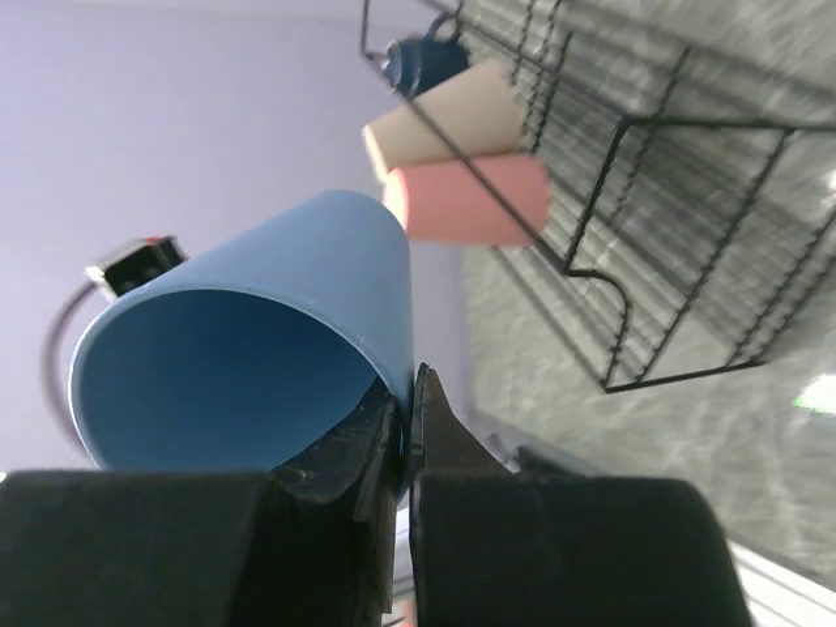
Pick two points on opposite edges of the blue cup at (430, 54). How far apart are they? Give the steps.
Physical size ≈ 8.6 cm
Edge pixels: (387, 79), (457, 40)
Apparent size = √((457 − 387)² + (79 − 40)²) = 80 px
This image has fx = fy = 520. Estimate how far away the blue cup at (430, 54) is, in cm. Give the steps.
Distance = focal length × physical size / apparent size = 520 × 8.6 / 80 = 55.9 cm
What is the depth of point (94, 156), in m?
0.768
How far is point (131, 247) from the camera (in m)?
0.364
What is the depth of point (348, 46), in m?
0.893
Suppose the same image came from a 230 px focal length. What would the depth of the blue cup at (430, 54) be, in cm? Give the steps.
Distance = focal length × physical size / apparent size = 230 × 8.6 / 80 = 24.7 cm
